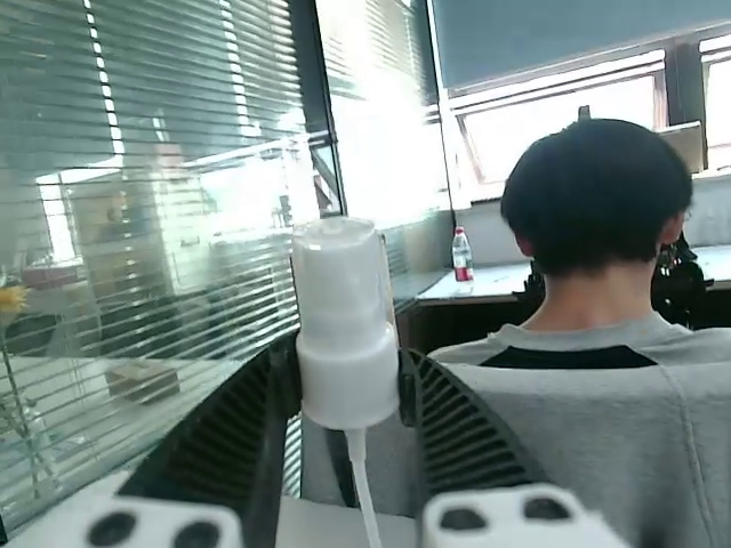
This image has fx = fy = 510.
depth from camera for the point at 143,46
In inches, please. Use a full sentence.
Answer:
The z-distance from the camera to the point at 143,46 is 36.2 in.
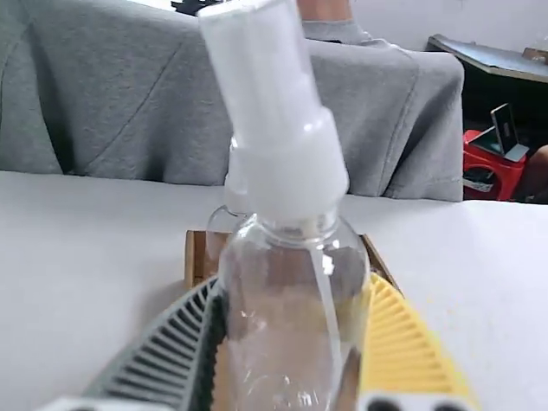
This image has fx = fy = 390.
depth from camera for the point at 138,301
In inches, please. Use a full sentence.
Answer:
The z-distance from the camera to the point at 138,301 is 13.9 in.
